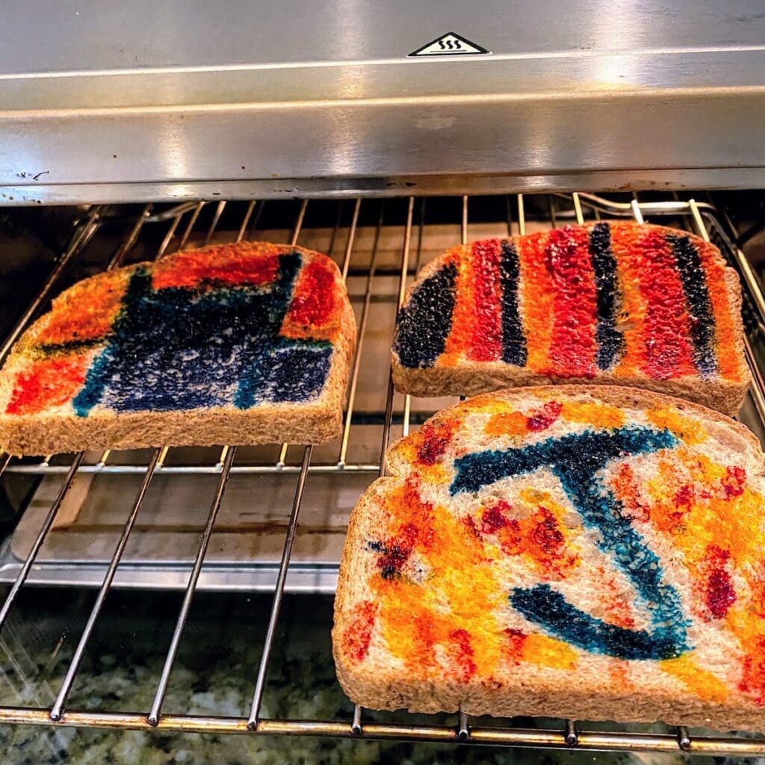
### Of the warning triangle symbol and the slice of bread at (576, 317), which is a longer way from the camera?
Probably the slice of bread.

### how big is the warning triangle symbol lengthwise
It's about 2.3 centimeters long.

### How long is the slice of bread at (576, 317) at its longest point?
11.9 centimeters end to end.

